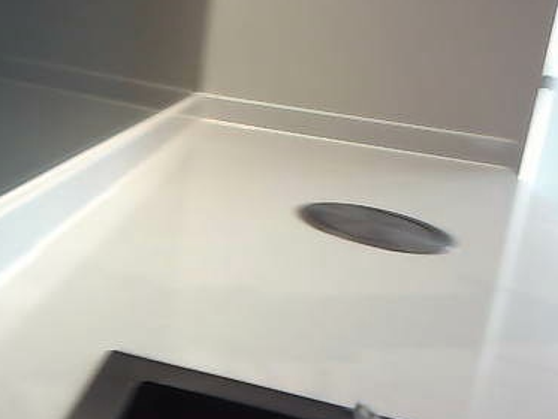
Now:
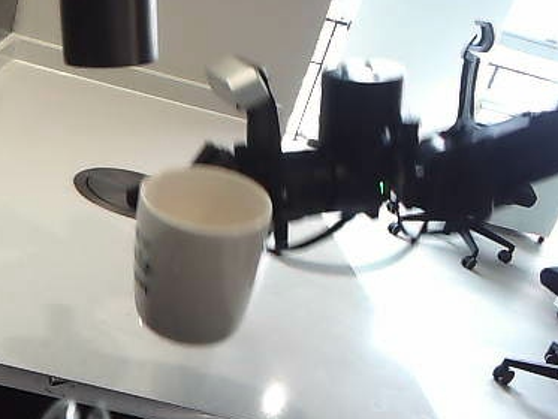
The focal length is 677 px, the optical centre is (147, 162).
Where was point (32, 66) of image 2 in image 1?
[221, 124]
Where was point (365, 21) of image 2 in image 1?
out of view
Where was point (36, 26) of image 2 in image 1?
[221, 84]
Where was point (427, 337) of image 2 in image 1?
out of view
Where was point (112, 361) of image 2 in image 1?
[417, 391]
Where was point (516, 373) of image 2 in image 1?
out of view
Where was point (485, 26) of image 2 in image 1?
out of view
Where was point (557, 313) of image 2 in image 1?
out of view
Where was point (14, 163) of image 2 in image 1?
[227, 200]
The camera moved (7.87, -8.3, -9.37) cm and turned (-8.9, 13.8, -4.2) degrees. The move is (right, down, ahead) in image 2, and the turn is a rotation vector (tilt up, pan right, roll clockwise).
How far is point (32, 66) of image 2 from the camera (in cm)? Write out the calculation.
In image 1: (221, 124)
Lens distortion: small
Without the rotation = (221, 124) rotated by (8.9, -13.8, 4.2) degrees = (63, 16)
Parallax in y = 16 − 66 = -50 px
Pixels from centre = 16 − 162 = -146 px
Depth = (focal length × move down − pixels from centre × move ahead) ÷ parallax = (677 × (-8.3) − (-146) × (-9.37)) ÷ (-50) = (-5619.1 − 1368.02) ÷ (-50) = -6987.12 ÷ (-50) = 139.7 cm
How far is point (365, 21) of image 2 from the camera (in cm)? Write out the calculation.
In image 1: out of view, so can't triangulate
Depth ≈ 415.0 cm
